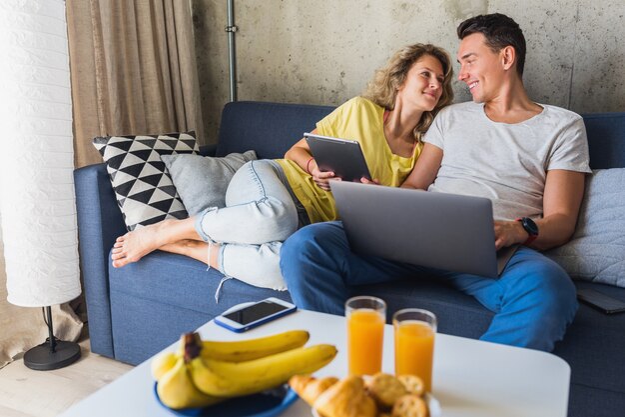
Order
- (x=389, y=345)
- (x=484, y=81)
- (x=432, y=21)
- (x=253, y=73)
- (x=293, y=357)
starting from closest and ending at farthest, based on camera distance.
(x=293, y=357), (x=389, y=345), (x=484, y=81), (x=432, y=21), (x=253, y=73)

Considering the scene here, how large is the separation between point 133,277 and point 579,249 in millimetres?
1412

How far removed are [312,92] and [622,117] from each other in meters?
1.34

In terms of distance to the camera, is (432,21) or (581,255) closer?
(581,255)

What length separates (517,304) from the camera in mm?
1338

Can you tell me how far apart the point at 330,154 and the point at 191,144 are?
2.61 feet

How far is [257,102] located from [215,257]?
0.95 m

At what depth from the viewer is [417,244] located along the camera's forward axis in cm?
138

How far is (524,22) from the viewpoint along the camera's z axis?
2201 mm

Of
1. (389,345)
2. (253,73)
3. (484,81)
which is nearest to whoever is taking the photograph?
(389,345)

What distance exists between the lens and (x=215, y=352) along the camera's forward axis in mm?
807

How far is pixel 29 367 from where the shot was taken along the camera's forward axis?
195cm

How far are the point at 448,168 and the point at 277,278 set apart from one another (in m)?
0.71

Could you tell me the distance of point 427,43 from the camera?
2.30 metres

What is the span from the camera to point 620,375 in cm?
133

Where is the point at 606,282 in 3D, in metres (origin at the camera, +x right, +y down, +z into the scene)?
(0.82, 0.21, 1.60)

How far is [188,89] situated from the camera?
2.72m

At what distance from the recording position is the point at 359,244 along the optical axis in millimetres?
1547

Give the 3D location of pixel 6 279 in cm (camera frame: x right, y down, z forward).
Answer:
(-111, 26, 206)

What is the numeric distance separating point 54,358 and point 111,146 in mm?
760

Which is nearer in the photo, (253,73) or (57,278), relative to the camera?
(57,278)

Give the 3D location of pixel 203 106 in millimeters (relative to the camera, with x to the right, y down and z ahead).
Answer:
(-577, -538, 3004)

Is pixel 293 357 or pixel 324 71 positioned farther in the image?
pixel 324 71
